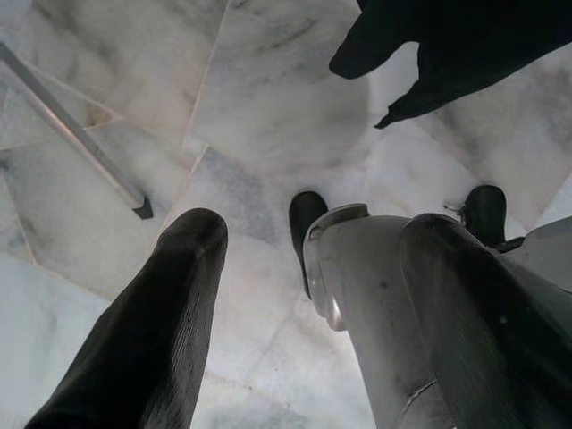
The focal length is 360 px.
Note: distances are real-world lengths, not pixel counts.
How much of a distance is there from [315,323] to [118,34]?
0.58 m

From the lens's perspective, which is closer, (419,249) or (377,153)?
(419,249)

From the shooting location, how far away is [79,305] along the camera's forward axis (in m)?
0.63

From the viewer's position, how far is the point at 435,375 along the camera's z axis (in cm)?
8.6

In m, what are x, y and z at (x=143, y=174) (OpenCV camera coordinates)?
(-0.237, -0.072, 0.603)

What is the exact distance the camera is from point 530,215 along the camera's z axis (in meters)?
0.61

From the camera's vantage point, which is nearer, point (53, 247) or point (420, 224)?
point (420, 224)

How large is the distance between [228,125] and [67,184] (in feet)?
0.95

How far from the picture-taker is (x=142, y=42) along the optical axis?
58.5 cm

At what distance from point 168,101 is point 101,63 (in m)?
0.13

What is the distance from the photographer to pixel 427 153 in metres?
0.60

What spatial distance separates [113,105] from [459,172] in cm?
59.1

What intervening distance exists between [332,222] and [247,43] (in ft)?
1.22

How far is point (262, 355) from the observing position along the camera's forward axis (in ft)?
2.08

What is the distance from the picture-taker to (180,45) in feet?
1.92

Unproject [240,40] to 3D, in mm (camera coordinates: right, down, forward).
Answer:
(-72, -289, 584)

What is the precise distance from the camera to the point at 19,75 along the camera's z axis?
37.2 centimetres

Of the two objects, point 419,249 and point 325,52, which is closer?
point 419,249

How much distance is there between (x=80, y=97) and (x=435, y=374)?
672 mm

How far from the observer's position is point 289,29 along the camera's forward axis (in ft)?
1.91

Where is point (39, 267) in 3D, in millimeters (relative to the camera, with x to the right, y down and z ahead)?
(-425, 87, 621)
